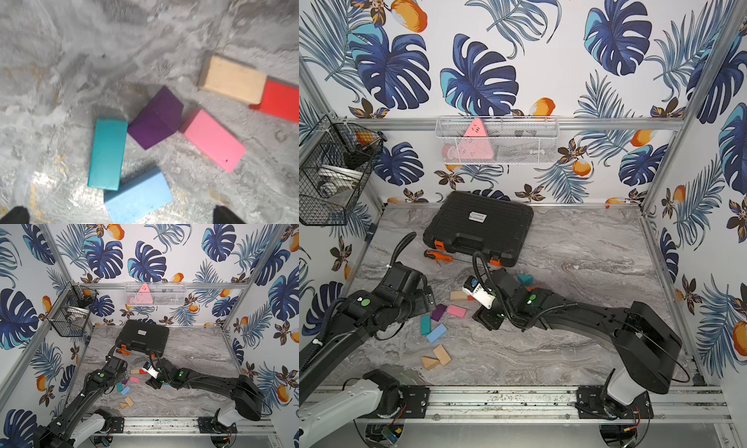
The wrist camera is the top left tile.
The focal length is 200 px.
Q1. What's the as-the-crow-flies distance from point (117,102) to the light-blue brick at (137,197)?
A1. 0.087 m.

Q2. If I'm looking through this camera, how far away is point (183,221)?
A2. 0.214 m.

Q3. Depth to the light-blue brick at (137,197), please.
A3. 0.187 m.

